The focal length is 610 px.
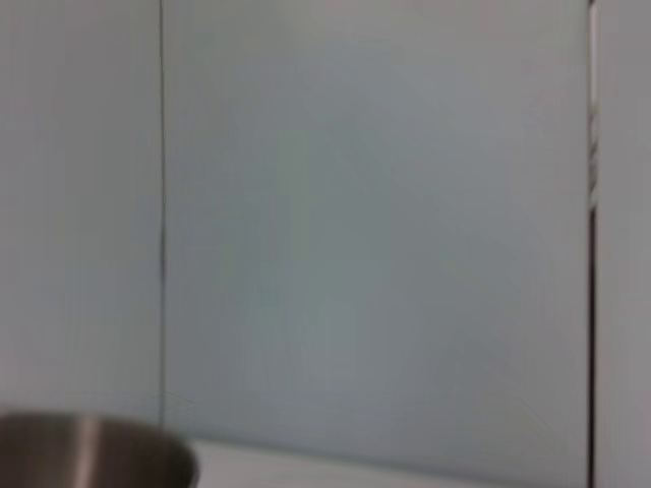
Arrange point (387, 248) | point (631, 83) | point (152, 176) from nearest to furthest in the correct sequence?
1. point (631, 83)
2. point (387, 248)
3. point (152, 176)

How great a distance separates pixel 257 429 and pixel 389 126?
1.050ft

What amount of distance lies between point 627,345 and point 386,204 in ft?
0.73

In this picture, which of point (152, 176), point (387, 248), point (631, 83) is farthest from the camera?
point (152, 176)

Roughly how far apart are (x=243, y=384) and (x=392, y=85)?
32.2 cm

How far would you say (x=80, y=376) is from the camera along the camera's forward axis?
697 millimetres

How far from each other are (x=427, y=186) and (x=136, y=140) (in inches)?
12.60

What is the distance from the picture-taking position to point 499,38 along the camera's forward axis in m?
0.50

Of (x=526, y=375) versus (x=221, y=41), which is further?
(x=221, y=41)

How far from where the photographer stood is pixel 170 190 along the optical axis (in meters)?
0.64

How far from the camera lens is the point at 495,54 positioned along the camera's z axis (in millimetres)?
502

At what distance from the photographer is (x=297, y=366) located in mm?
591

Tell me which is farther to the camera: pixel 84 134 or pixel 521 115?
pixel 84 134

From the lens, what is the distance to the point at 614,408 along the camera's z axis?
0.48 m

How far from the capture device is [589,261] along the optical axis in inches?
18.98

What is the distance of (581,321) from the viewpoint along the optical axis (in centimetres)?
48.7

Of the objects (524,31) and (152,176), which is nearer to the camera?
(524,31)

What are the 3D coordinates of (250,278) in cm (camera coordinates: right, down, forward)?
(-8.1, 3.2, 60.8)

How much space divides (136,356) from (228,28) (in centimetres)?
35.4

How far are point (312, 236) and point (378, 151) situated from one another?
3.96 inches

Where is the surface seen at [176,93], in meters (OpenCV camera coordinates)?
(-0.159, -0.156, 0.633)

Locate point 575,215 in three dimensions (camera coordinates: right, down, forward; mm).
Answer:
(190, -24, 485)

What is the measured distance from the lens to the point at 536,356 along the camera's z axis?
1.651 ft
